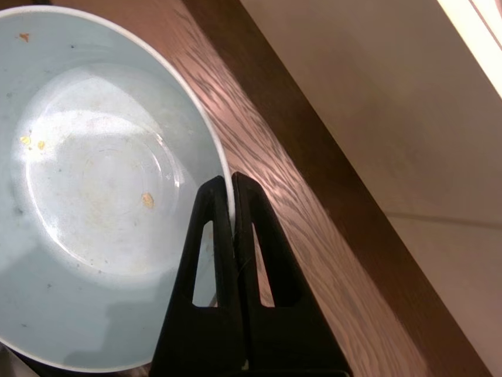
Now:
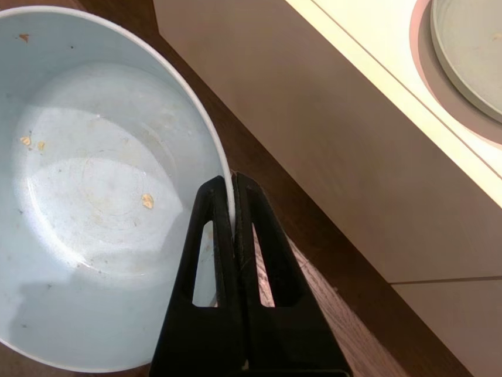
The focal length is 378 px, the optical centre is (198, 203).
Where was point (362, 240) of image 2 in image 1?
[366, 167]
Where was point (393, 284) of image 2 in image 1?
[388, 215]
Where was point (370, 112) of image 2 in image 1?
[416, 25]
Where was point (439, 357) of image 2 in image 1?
[414, 283]
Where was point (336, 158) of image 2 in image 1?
[359, 76]
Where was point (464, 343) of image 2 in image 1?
[446, 278]
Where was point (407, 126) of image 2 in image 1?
[458, 49]
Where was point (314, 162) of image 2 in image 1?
[332, 77]
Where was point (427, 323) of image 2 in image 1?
[413, 255]
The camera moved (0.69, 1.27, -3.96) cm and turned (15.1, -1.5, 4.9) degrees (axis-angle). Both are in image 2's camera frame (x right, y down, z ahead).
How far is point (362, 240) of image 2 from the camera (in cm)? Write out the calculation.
In image 1: (366, 167)
Lens distortion: small
Corrected for the turn = (366, 167) rotated by (-15.1, 1.5, -4.9) degrees = (379, 252)
Shift in x = 379 - 362 = 17 px
Pixels from centre = 379 - 198 = 181 px
Depth = (focal length * move right - pixels from centre * move ahead) / shift = (378 * 0.69 - 181 * (-3.96)) / 17 = (260.82 - (-716.76)) / 17 = 977.58 / 17 = 57.5 cm
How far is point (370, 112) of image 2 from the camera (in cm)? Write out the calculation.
In image 1: (416, 25)
Lens distortion: small
Corrected for the turn = (416, 25) rotated by (-15.1, 1.5, -4.9) degrees = (399, 117)
Shift in x = 399 - 370 = 29 px
Pixels from centre = 399 - 198 = 201 px
Depth = (focal length * move right - pixels from centre * move ahead) / shift = (378 * 0.69 - 201 * (-3.96)) / 29 = (260.82 - (-795.96)) / 29 = 1056.78 / 29 = 36.4 cm
